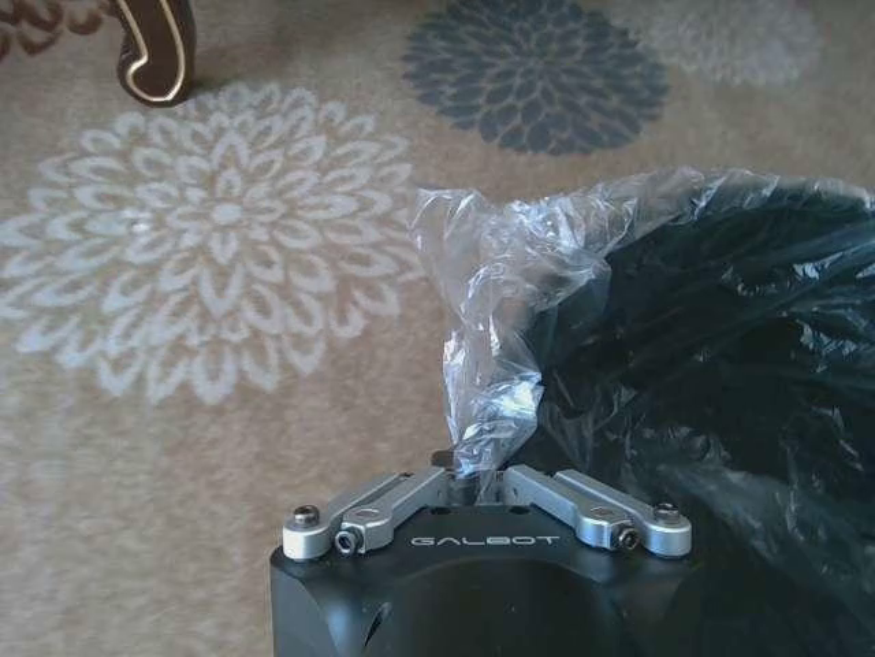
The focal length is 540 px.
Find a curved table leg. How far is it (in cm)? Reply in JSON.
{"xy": [156, 62], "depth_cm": 62.2}
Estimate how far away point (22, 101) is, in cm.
65.1
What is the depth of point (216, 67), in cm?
70.9
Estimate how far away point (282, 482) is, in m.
0.444
